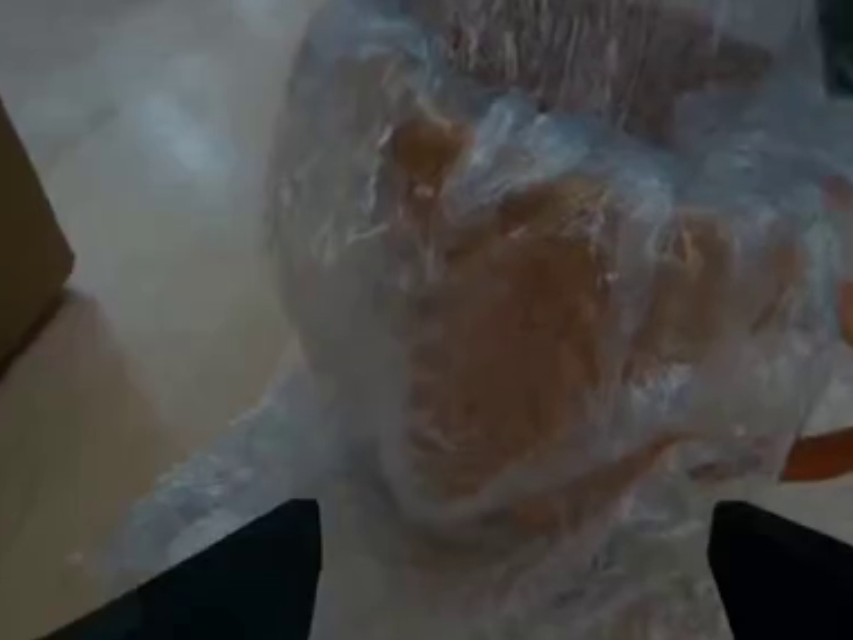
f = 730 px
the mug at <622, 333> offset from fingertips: Right 18 millimetres / up 26 millimetres / forward 17 millimetres
